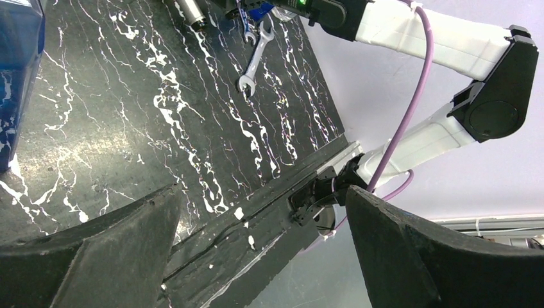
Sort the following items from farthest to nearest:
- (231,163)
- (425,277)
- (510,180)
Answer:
(510,180), (231,163), (425,277)

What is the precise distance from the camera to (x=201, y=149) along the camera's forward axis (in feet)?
1.53

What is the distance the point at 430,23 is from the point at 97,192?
0.48 metres

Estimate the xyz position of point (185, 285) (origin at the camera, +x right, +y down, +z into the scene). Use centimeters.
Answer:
(-11.8, 18.5, 39.7)

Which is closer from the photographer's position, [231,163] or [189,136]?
[189,136]

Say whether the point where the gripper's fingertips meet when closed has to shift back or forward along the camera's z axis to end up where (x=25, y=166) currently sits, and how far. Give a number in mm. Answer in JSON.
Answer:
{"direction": "forward", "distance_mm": 152}

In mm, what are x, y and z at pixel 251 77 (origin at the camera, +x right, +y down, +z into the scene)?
(-33, -166, 583)

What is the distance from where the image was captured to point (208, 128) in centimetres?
48.5

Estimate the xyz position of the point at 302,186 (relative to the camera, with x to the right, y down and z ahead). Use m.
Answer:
(0.081, 0.068, 0.634)

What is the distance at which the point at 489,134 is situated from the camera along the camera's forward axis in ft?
1.25

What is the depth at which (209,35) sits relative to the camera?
1.754ft

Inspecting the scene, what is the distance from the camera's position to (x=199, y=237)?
1.416ft

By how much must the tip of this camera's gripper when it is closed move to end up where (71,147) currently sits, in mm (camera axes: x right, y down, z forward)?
(-236, -28, 185)

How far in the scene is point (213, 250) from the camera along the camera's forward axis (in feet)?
1.45

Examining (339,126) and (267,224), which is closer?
(267,224)

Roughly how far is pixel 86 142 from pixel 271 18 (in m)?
0.53

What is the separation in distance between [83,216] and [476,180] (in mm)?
842

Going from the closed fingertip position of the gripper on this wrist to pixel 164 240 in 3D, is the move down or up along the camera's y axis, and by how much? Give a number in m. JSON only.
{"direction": "down", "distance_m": 0.020}

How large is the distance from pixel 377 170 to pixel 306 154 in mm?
216

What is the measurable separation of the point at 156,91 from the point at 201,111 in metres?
0.08

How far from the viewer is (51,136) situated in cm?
32.3

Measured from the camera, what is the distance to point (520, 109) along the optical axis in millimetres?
350

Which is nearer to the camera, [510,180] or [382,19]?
[382,19]

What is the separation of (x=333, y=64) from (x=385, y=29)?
0.44m

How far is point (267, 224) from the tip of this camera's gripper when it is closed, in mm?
402

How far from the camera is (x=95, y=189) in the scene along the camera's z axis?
0.34 meters

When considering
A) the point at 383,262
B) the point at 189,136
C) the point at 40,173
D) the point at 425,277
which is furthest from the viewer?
the point at 189,136
